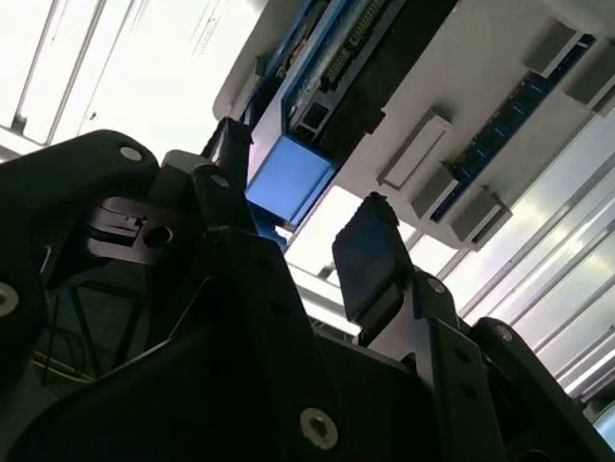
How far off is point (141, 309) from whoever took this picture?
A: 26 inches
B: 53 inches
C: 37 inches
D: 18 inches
B: 53 inches

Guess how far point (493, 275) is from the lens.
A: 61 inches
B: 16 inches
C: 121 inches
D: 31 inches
B: 16 inches

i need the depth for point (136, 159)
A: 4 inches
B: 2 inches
A: 4 inches

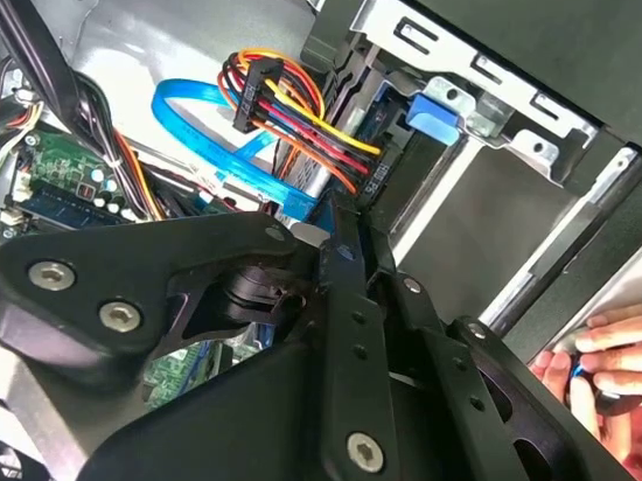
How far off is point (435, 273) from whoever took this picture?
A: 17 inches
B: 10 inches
B: 10 inches

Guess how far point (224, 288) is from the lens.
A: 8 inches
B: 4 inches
B: 4 inches

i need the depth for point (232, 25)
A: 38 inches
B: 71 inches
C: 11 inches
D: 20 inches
C: 11 inches

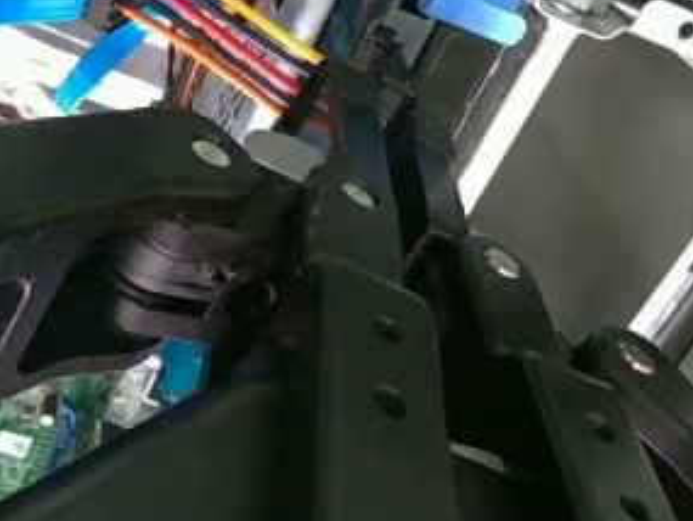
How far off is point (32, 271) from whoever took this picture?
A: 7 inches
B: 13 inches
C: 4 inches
C: 4 inches

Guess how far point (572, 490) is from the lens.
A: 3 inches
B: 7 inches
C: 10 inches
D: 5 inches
A: 3 inches

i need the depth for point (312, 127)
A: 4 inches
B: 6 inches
B: 6 inches

